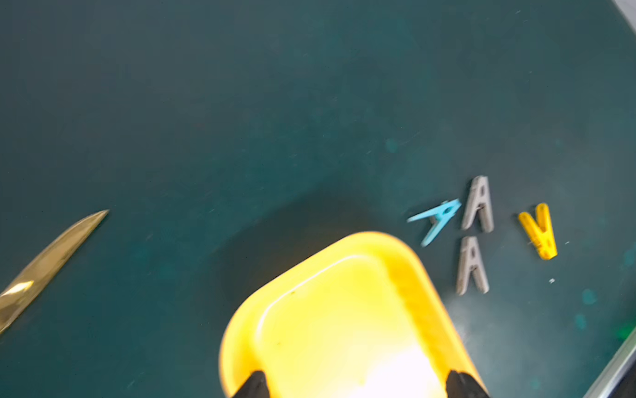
How far away from the viewer does the gold knife at column 15, row 292 sit? Tell me briefly.
It's roughly 27.8 cm from the lens.
what is distance of the spot at pixel column 539, row 257 to the camera
Tell me briefly.
31.1 cm or so.
If I'm looking through this camera, how far away is the light blue clothespin at column 449, row 210? Tell me briefly.
30.8 cm or so.
What's the distance between the light blue clothespin at column 449, row 210 and the gold knife at column 15, row 292? Tell me briefly.
approx 37.7 cm
What is the depth value of the spot at pixel column 72, row 233? Tell me briefly.
Looks like 28.7 cm.
Report the depth value at the spot at pixel column 407, row 131. Tell me briefly.
The spot at pixel column 407, row 131 sits about 32.0 cm away.
Is the spot at pixel column 435, row 21 or the spot at pixel column 22, row 192 the nearer one? Tell me briefly.
The spot at pixel column 22, row 192 is closer to the camera.
How far does the camera sit from the spot at pixel column 94, row 116? Tell me briefly.
The spot at pixel column 94, row 116 sits about 30.2 cm away.
